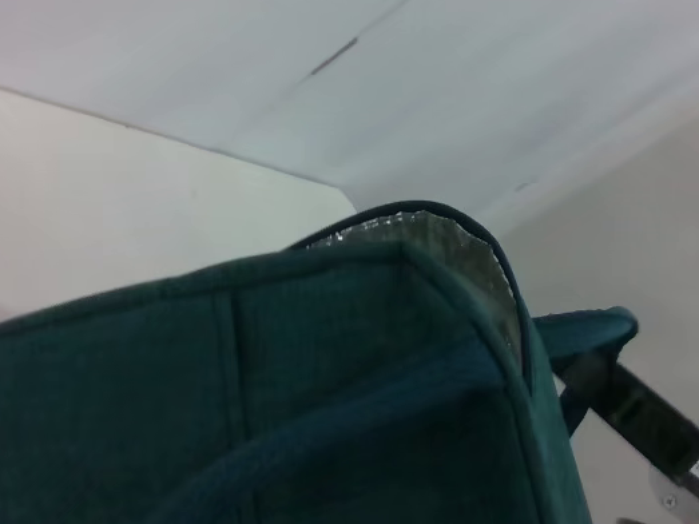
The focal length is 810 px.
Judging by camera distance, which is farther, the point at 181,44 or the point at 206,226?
the point at 206,226

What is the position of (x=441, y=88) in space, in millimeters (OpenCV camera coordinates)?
(86, -162, 760)

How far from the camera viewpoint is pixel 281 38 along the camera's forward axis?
0.546 m

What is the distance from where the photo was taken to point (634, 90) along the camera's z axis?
1.080 meters

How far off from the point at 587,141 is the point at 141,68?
0.872 meters

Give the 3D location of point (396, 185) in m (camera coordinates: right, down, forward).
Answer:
(0.057, -0.093, 0.985)

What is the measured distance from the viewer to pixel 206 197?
0.610 metres

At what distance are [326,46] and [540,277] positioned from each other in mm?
1137

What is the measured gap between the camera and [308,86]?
62.9 cm

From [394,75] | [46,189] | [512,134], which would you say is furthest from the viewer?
[512,134]

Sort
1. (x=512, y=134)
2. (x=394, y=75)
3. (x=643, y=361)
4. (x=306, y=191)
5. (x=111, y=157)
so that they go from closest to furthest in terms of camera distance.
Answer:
(x=111, y=157) < (x=394, y=75) < (x=306, y=191) < (x=512, y=134) < (x=643, y=361)

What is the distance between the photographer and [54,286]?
0.412m

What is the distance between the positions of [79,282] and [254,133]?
10.57 inches

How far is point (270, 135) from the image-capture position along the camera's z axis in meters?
0.683

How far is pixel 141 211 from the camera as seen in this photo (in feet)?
1.703

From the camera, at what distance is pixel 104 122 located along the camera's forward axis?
53.9cm

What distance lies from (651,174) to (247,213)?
1086 millimetres

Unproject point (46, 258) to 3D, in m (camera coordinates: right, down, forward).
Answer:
(-0.155, -0.002, 0.418)

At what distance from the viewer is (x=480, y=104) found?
2.798 feet

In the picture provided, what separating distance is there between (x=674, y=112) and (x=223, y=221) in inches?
38.61

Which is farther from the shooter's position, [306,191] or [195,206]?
[306,191]

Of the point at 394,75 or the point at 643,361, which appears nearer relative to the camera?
the point at 394,75

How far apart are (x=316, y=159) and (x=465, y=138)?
0.229 metres
